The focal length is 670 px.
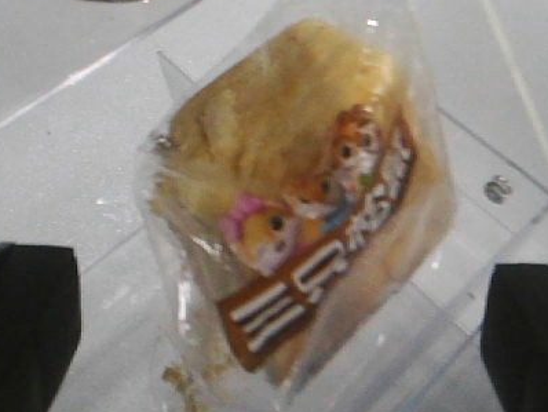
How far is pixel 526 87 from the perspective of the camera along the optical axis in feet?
1.21

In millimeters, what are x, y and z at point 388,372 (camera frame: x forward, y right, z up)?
(300, 50, -72)

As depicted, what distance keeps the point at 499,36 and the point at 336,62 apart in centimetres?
28.1

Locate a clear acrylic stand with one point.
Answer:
(497, 204)

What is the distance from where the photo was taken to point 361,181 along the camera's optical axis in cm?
13.6

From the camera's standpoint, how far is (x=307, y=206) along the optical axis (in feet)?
0.44

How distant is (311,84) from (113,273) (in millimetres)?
208

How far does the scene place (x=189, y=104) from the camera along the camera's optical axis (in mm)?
155

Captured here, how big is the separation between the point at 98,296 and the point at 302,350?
190 millimetres

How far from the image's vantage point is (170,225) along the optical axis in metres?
0.15

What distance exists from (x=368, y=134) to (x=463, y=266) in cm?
20.2

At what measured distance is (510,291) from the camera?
0.10 meters

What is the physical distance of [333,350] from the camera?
0.611 feet

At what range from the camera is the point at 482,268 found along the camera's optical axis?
320 mm

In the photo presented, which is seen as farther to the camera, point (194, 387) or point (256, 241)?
point (194, 387)

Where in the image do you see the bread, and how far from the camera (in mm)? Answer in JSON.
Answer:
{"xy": [304, 245], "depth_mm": 134}

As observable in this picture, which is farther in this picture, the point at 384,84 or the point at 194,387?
the point at 194,387

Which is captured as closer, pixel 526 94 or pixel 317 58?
pixel 317 58

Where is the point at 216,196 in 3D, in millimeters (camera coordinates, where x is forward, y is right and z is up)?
(137, -12, 2)
